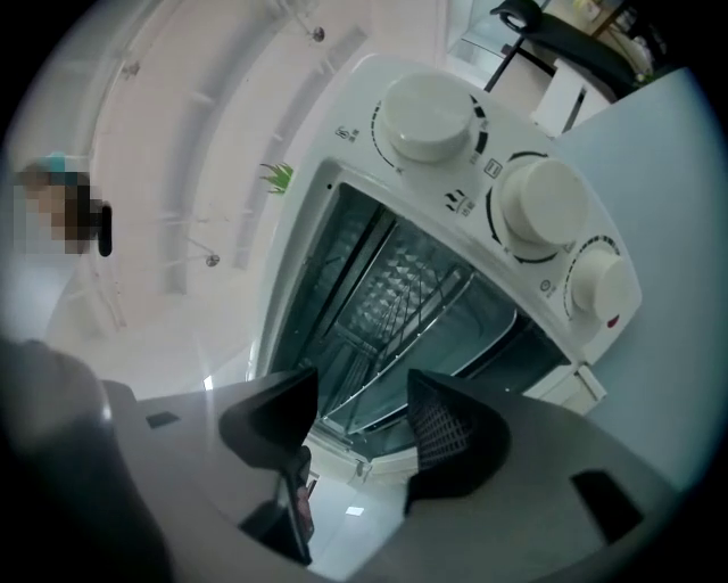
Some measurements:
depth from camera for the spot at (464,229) Maybe 71 mm.
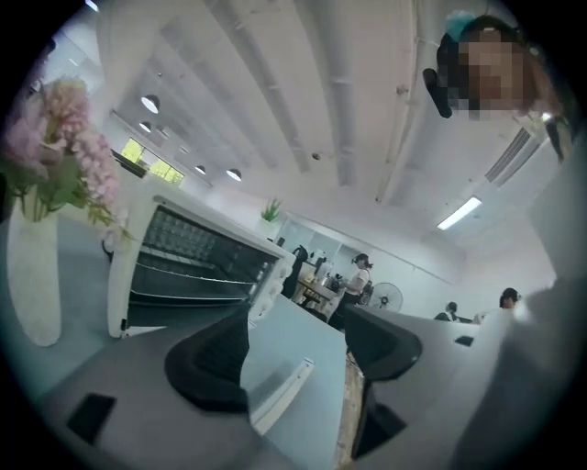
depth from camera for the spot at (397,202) Maybe 3098 mm.
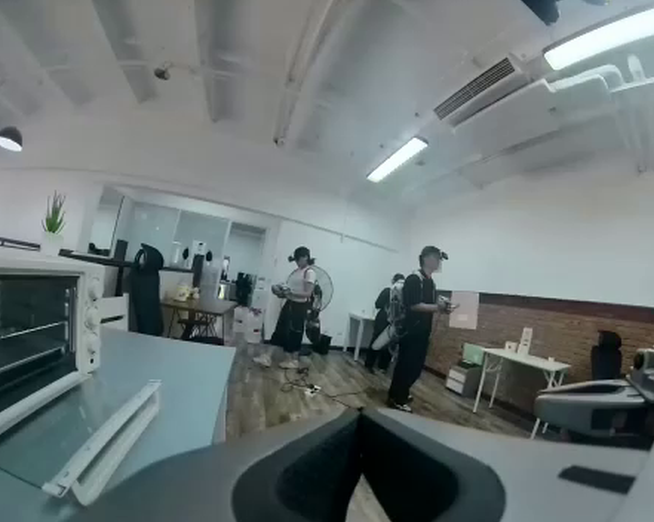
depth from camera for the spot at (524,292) Maybe 2052 mm.
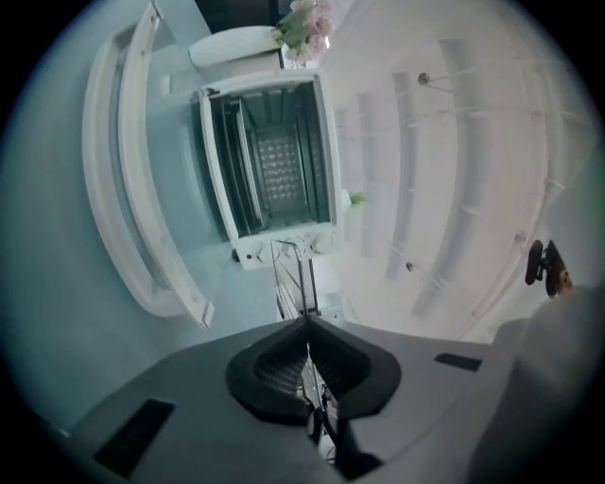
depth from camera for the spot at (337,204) Maybe 291 mm.
